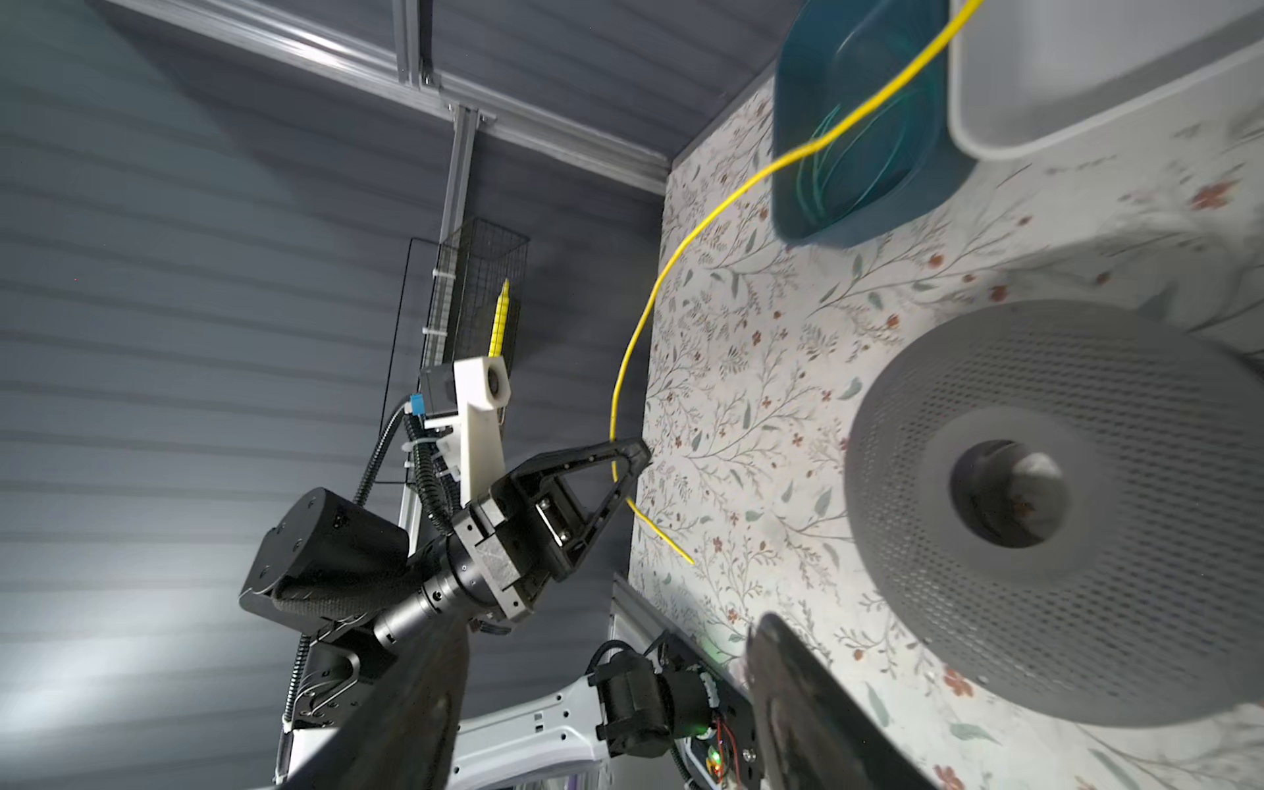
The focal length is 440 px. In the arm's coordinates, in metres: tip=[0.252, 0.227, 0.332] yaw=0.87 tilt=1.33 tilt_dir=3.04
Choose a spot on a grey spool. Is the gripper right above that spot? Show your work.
Grey spool: pixel (1073, 574)
Going straight down, the gripper lands at: (1231, 625)
Offset right in the image ≈ -0.022 m
Offset up in the image ≈ 0.020 m
Image right, in the arm's axes = (cos(yaw), sin(yaw)) = (cos(0.87), sin(0.87)) = (0.645, 0.764)
Image up, in the arm's axes = (-sin(yaw), cos(yaw)) = (-0.764, 0.645)
Move = offset right * image right + offset up * image up = -0.022 * (0.645, 0.764) + 0.020 * (-0.764, 0.645) = (-0.029, -0.004) m
Target = tip + move = (0.252, 0.227) + (-0.029, -0.004) = (0.223, 0.223) m
Distance to move = sqrt((-0.029)^2 + (-0.004)^2) = 0.029 m
Lined up (within 0.02 m)? 0.029 >= 0.02, so no
